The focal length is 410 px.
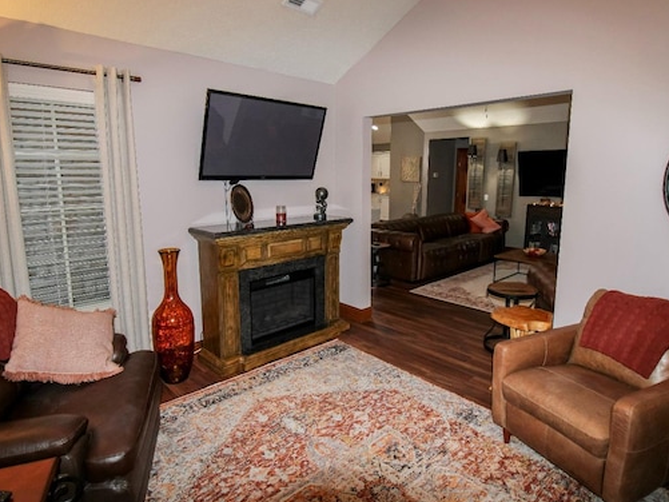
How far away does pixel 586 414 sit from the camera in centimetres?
194

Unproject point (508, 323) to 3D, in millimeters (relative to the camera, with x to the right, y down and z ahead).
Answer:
(1276, 532, 2982)

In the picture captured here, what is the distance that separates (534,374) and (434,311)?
2.40m

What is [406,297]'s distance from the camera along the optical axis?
526cm

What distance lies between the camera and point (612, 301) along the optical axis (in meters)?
2.41

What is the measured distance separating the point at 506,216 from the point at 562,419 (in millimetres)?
6783

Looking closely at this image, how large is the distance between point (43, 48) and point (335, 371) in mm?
3077

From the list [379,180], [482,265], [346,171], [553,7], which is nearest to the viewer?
[553,7]

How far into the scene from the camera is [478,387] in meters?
3.05

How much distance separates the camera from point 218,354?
3.33 metres

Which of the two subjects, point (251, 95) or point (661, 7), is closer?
point (661, 7)

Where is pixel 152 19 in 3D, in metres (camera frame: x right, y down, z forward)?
(-1.28, -1.64, 2.84)

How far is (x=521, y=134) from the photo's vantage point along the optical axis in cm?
787

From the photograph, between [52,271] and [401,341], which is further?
[401,341]

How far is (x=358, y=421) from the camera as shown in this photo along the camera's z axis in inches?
104

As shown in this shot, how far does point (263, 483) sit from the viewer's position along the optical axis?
212 cm

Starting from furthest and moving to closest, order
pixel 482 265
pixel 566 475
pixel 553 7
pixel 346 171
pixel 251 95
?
pixel 482 265 > pixel 346 171 > pixel 251 95 > pixel 553 7 > pixel 566 475

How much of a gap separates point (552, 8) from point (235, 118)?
7.98 feet

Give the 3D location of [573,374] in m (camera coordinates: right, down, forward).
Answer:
(1.35, 0.70, 2.30)

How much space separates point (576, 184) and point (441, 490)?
6.92 ft

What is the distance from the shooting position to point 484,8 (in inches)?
119

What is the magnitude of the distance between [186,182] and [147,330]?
1.23 m

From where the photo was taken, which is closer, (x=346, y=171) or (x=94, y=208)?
(x=94, y=208)
